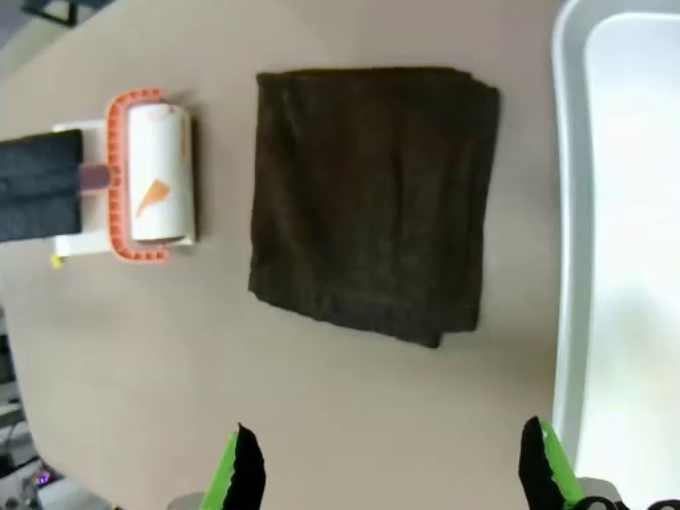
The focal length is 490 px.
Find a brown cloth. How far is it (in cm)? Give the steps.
Location: (376, 157)
Opposite edges: (368, 329), (380, 69)
Span in the image = sqrt((380 - 368)^2 + (329 - 69)^2) = 260 px
Physical span ≈ 16.7 cm
Distance = focal length * physical span / span in the image = 490 * 16.7 / 260 = 31.5 cm
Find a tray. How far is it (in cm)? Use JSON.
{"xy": [678, 64], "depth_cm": 21.1}
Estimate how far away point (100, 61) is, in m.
0.41
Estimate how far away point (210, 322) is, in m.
0.39
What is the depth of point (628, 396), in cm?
25.2
